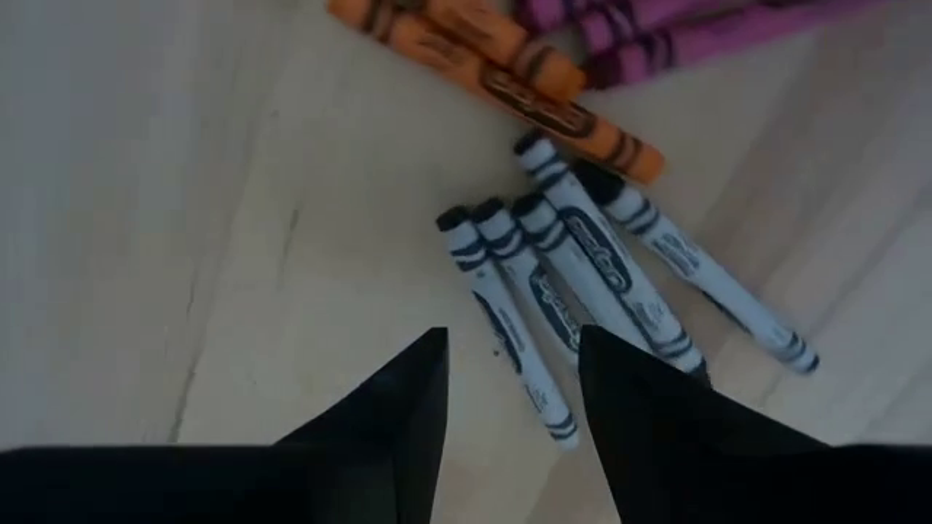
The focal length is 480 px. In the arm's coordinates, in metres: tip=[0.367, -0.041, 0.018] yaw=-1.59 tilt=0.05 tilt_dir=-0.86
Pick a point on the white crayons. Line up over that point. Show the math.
White crayons: at (583, 284)
Going straight down, the gripper lands at: (505, 312)
Error right in the image: about 0.020 m
Error up in the image: about 0.008 m
Image right, in the arm's axes = (cos(yaw), sin(yaw)) = (cos(-1.59), sin(-1.59)) = (-0.019, -1.000)
Image up, in the arm's axes = (-sin(yaw), cos(yaw)) = (1.000, -0.019)
Move = error right * image right + error up * image up = 0.020 * (-0.019, -1.000) + 0.008 * (1.000, -0.019) = (0.008, -0.020) m
Target = tip + move = (0.367, -0.041) + (0.008, -0.020) = (0.375, -0.061) m
Length of the move = sqrt(0.008^2 + (-0.020)^2) = 0.022 m
Lined up before moving (within 0.02 m)? 0.022 >= 0.02, so no
